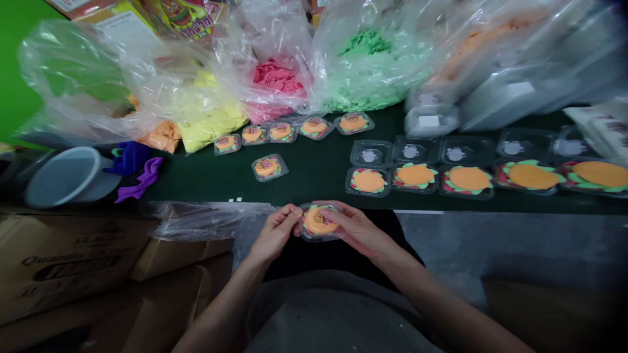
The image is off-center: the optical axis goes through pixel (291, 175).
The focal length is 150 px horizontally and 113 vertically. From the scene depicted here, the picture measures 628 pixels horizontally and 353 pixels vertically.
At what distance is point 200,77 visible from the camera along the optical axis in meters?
0.551

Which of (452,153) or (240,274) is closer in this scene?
(240,274)

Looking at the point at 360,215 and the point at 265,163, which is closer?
the point at 360,215

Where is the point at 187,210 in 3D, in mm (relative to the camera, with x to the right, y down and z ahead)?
(-479, 214, 703)

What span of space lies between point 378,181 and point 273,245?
26.5cm

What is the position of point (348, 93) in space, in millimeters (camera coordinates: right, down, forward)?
(151, -294, 410)

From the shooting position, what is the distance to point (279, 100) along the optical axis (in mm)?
373

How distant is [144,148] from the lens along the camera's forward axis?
529mm

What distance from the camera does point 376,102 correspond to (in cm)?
40.7

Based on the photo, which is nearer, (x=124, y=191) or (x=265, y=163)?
(x=265, y=163)

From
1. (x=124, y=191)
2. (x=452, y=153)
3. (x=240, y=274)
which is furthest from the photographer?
(x=124, y=191)

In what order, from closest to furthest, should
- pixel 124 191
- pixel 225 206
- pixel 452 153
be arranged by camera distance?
pixel 452 153, pixel 124 191, pixel 225 206

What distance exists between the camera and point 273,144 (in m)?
0.468

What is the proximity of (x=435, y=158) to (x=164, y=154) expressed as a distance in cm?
79.1

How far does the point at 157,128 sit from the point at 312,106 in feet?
1.715

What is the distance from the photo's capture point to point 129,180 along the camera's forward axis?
0.491 meters

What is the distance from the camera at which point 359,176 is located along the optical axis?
33.7 cm

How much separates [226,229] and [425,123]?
0.859 m

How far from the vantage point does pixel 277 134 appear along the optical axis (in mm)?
418

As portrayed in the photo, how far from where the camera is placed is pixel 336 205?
0.978ft

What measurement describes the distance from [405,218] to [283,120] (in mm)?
1062

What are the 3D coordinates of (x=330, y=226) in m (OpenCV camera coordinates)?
(0.066, 0.117, 0.261)

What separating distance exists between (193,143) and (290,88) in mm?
376
